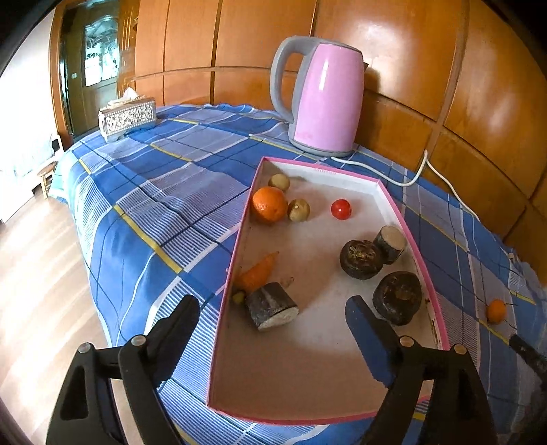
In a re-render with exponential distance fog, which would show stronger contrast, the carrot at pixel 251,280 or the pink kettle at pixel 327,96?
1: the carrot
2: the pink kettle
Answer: 1: the carrot
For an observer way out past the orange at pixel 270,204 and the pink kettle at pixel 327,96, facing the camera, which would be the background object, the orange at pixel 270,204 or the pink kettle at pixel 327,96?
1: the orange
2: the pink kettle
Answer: 1: the orange
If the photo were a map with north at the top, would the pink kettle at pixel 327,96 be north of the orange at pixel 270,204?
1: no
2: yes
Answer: 2: yes
